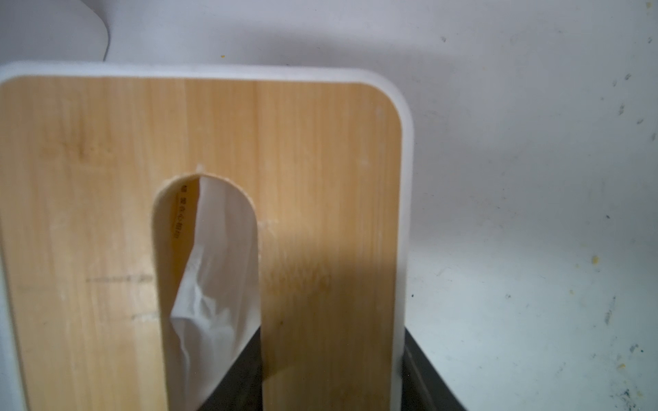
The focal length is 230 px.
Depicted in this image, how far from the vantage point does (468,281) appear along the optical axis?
0.174 metres

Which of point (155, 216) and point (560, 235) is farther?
point (560, 235)

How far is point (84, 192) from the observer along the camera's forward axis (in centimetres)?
6.8

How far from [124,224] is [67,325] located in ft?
0.123

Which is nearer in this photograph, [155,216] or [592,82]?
[155,216]

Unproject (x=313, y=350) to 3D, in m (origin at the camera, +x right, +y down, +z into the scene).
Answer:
(-0.005, 0.042, 0.071)

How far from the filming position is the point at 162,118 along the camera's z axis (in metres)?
0.067

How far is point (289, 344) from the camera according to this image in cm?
7.0

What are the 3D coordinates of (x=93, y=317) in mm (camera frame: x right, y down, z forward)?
(-75, 34, 73)

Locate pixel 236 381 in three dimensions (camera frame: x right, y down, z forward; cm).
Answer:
(-2.6, 4.7, 6.6)

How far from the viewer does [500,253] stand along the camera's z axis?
17.5 centimetres

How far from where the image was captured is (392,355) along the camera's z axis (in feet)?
0.238

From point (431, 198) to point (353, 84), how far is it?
0.425 ft

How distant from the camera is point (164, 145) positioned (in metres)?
0.067

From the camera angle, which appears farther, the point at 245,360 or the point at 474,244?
the point at 474,244

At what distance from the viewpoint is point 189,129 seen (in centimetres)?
6.7

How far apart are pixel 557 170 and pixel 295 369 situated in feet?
0.750

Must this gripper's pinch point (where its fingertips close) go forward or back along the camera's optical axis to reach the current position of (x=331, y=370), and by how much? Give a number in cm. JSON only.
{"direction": "back", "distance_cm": 2.4}

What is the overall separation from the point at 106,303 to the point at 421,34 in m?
0.227

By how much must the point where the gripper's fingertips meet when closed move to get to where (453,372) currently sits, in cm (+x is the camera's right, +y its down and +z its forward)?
(9.3, 6.7, 7.7)

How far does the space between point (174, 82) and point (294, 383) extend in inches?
3.60

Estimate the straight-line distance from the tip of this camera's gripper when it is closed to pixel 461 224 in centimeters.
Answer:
13.1

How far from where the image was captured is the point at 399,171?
0.226 ft

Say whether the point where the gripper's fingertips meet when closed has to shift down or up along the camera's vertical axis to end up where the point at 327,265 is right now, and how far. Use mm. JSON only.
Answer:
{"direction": "up", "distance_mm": 33}

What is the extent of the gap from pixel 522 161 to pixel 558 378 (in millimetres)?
160
